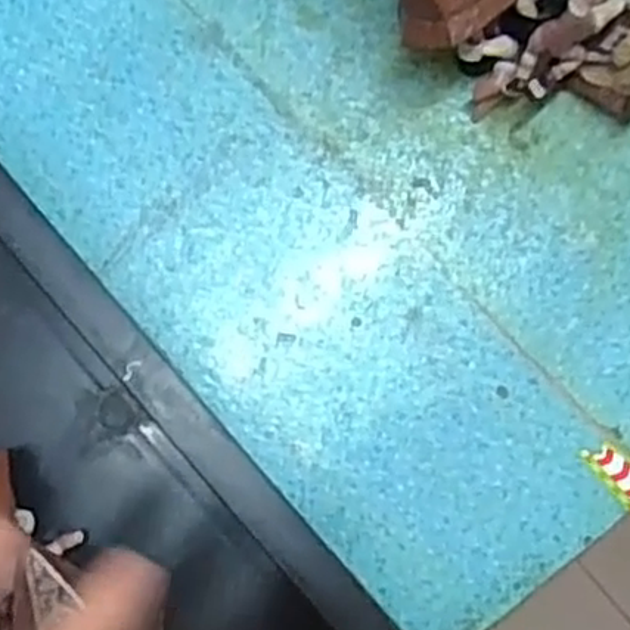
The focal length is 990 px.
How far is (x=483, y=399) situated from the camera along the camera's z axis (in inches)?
16.87

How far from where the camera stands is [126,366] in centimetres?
33.3

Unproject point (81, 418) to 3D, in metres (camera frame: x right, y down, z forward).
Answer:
(-0.101, 0.045, 0.424)

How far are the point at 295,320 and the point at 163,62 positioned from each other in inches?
5.01

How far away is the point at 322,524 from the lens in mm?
423

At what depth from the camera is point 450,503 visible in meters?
0.425

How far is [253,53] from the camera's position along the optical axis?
1.433 feet

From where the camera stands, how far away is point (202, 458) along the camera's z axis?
34.0cm

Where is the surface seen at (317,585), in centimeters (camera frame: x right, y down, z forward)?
(0.1, 9.3, 33.7)

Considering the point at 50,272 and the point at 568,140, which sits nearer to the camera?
the point at 50,272

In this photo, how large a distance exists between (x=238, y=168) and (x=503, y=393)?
5.95 inches

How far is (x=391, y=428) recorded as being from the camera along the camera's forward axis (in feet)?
1.400

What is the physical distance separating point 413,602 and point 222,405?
0.390 ft

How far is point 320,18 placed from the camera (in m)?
0.438

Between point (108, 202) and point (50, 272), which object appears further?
point (108, 202)

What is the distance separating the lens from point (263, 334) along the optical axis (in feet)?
1.406

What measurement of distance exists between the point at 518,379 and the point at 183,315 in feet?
0.486

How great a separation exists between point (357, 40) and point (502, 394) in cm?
16.7

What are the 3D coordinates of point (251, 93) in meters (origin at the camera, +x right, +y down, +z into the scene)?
(-0.028, -0.097, 0.436)

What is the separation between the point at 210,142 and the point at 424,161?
3.69 inches
